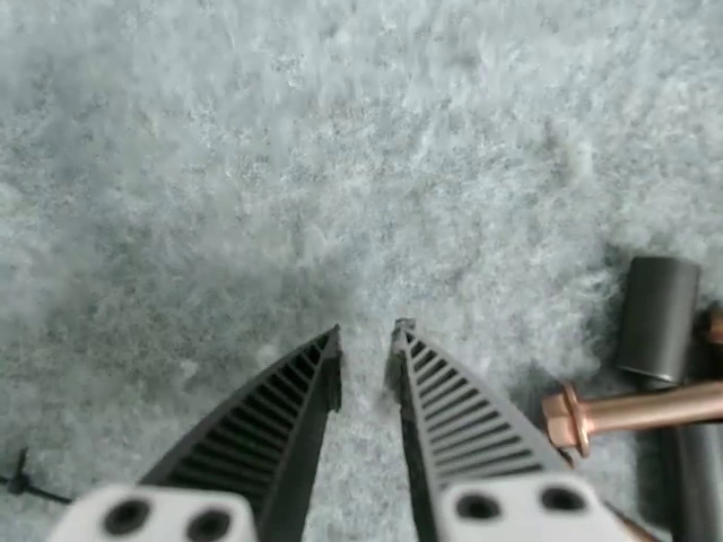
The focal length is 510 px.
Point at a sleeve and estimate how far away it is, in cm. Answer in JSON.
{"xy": [660, 318], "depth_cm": 13.6}
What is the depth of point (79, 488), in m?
0.151
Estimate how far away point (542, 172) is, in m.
0.157
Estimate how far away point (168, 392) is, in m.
0.152
